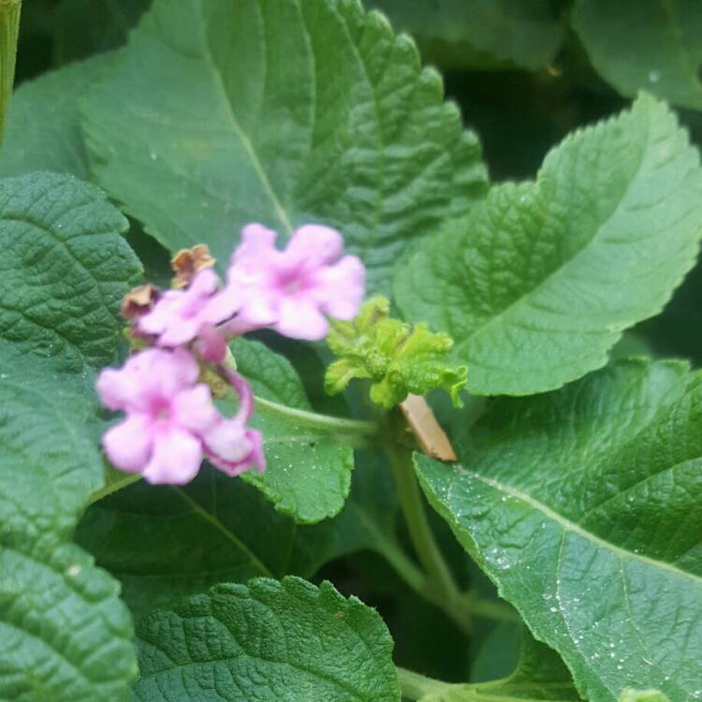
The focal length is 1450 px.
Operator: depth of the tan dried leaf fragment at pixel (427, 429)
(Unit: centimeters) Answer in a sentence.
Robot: From where the picture was taken, the tan dried leaf fragment at pixel (427, 429) is about 17.8 centimeters away.
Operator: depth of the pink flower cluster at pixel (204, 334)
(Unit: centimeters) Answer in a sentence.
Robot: From where the picture was taken, the pink flower cluster at pixel (204, 334) is about 14.1 centimeters away.
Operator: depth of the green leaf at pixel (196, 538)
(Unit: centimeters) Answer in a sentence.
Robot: From where the picture was taken, the green leaf at pixel (196, 538) is about 18.7 centimeters away.
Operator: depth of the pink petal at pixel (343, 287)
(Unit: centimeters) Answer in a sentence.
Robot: From where the picture was taken, the pink petal at pixel (343, 287) is about 13.9 centimeters away.
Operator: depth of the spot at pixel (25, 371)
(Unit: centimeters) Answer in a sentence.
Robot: From where the picture was taken, the spot at pixel (25, 371) is about 15.0 centimeters away.
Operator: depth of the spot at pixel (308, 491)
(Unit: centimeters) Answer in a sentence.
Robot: From where the picture was taken, the spot at pixel (308, 491) is about 15.9 centimeters away.
